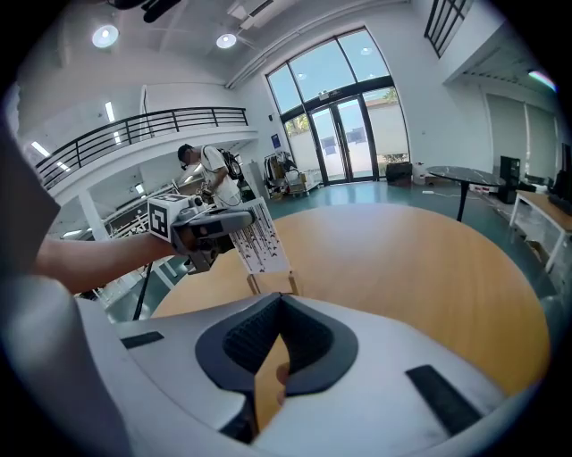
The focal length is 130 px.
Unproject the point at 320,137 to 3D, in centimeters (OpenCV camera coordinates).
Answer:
(99.8, -246.3, 315.7)

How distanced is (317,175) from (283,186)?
1059mm

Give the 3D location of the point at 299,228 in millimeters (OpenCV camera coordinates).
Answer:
(60, 1, 481)

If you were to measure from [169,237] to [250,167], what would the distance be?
186.19 inches

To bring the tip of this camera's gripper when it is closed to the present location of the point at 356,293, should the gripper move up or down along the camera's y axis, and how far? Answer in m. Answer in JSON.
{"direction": "down", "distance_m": 0.060}

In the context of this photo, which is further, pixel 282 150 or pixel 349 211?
pixel 282 150

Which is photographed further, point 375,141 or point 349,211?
point 375,141

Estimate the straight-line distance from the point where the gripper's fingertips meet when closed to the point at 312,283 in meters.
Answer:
0.182

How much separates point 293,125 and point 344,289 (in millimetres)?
4375

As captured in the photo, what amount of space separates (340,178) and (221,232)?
12.990ft

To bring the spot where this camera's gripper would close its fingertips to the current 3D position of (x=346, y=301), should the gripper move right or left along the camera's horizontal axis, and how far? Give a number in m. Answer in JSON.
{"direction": "right", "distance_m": 0.114}

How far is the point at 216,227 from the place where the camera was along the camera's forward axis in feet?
0.598

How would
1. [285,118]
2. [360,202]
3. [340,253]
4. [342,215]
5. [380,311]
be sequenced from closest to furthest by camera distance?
[380,311]
[340,253]
[342,215]
[360,202]
[285,118]

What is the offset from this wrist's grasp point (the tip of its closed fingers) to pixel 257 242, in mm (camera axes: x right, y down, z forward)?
(-32, -32, 102)

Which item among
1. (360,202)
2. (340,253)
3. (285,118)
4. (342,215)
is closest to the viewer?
(340,253)

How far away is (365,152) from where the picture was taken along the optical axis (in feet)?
8.993

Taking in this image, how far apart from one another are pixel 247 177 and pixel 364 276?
472.1 centimetres

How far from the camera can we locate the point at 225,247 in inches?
9.10

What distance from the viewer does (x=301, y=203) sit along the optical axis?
3.068m

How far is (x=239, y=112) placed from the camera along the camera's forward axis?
11.339 feet

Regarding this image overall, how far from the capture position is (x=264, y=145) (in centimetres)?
396.1

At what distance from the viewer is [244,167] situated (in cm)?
428.6

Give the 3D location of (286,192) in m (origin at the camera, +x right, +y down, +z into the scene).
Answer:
(0.100, -1.109, 4.034)

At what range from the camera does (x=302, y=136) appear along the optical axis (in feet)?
11.091

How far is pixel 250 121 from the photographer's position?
370.5cm

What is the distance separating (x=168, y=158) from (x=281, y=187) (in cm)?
312.3

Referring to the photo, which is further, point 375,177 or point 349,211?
point 375,177
